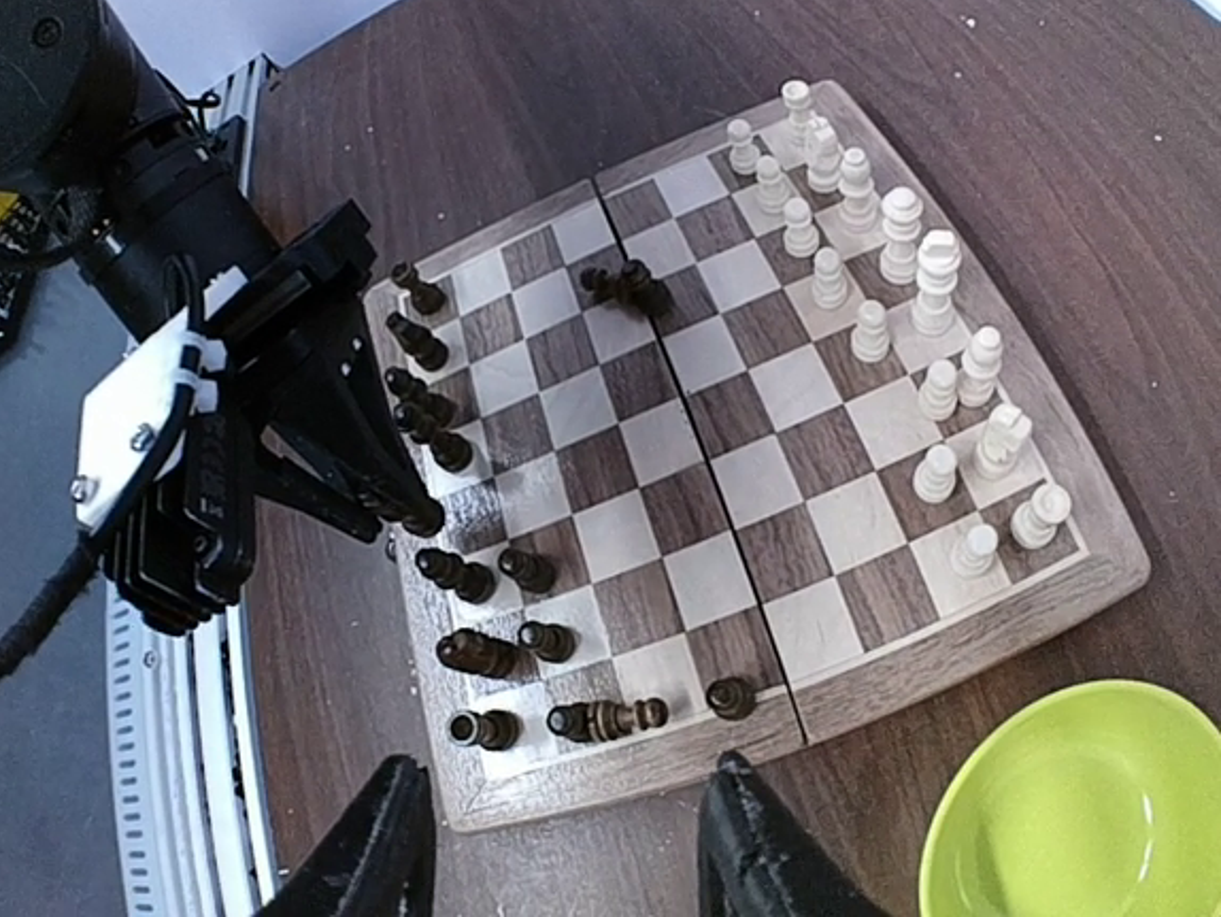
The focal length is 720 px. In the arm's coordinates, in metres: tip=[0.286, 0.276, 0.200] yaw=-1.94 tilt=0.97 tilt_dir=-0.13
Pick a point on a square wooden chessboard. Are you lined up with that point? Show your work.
Square wooden chessboard: pixel (707, 464)
Going straight down, the gripper lands at: (729, 771)
Gap right in the picture ≈ 0.005 m (measured parallel to the ground, though from here the point appears left of the landing spot)
Gap up in the picture ≈ 0.118 m
Picture right, in the arm's axes = (cos(yaw), sin(yaw)) = (cos(-1.94), sin(-1.94)) = (-0.361, -0.933)
Picture up, in the arm's axes = (-sin(yaw), cos(yaw)) = (0.933, -0.361)
Move = gap right × picture right + gap up × picture up = 0.005 × (-0.361, -0.933) + 0.118 × (0.933, -0.361) = (0.108, -0.047) m
Target = tip + move = (0.286, 0.276) + (0.108, -0.047) = (0.394, 0.229) m
Distance to move = √(0.108² + (-0.047)²) = 0.118 m
Lined up (within 0.02 m)? 0.118 ≥ 0.02, so no
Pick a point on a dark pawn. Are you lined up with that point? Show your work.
Dark pawn: pixel (528, 571)
Going straight down, the gripper lands at: (729, 771)
Gap right in the picture ≈ -0.067 m
Gap up in the picture ≈ 0.081 m
Picture right, in the arm's axes = (cos(yaw), sin(yaw)) = (cos(-1.94), sin(-1.94)) = (-0.361, -0.933)
Picture up, in the arm's axes = (-sin(yaw), cos(yaw)) = (0.933, -0.361)
Move = gap right × picture right + gap up × picture up = -0.067 × (-0.361, -0.933) + 0.081 × (0.933, -0.361) = (0.100, 0.033) m
Target = tip + move = (0.286, 0.276) + (0.100, 0.033) = (0.386, 0.309) m
Distance to move = √(0.100² + 0.033²) = 0.105 m
Lined up (within 0.02 m)? 0.105 ≥ 0.02, so no
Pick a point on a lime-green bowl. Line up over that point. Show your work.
Lime-green bowl: pixel (1081, 811)
Going straight down, the gripper lands at: (729, 771)
Gap right in the picture ≈ 0.132 m
Gap up in the picture ≈ -0.038 m
Picture right, in the arm's axes = (cos(yaw), sin(yaw)) = (cos(-1.94), sin(-1.94)) = (-0.361, -0.933)
Picture up, in the arm's axes = (-sin(yaw), cos(yaw)) = (0.933, -0.361)
Move = gap right × picture right + gap up × picture up = 0.132 × (-0.361, -0.933) + (-0.038) × (0.933, -0.361) = (-0.083, -0.109) m
Target = tip + move = (0.286, 0.276) + (-0.083, -0.109) = (0.203, 0.167) m
Distance to move = √((-0.083)² + (-0.109)²) = 0.137 m
Lined up to begin with (within 0.02 m)? 0.137 ≥ 0.02, so no
